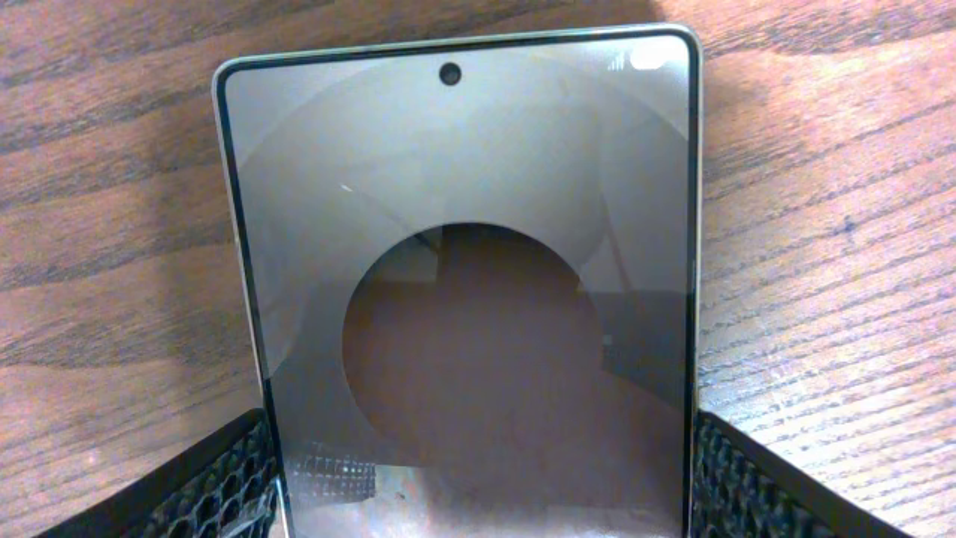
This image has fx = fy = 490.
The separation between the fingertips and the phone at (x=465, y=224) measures 44 mm.
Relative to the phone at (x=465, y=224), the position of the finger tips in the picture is lower.
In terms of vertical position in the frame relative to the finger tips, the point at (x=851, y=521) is further down.
